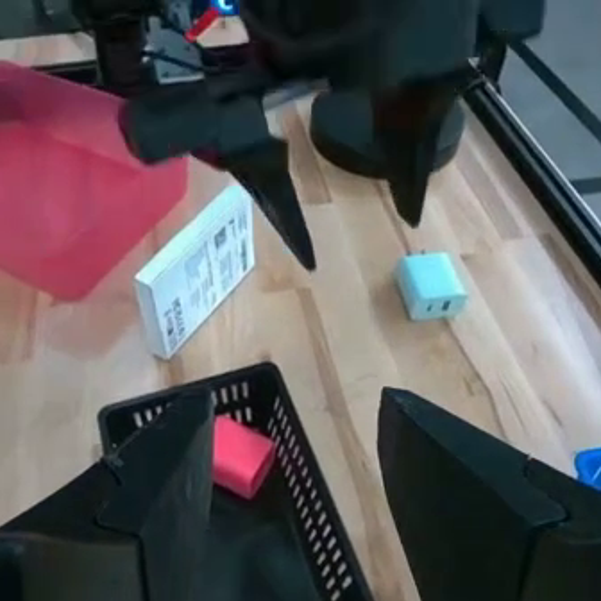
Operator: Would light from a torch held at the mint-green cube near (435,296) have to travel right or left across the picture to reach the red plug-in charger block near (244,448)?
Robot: left
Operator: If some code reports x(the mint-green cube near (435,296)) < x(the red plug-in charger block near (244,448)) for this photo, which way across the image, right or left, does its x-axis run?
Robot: left
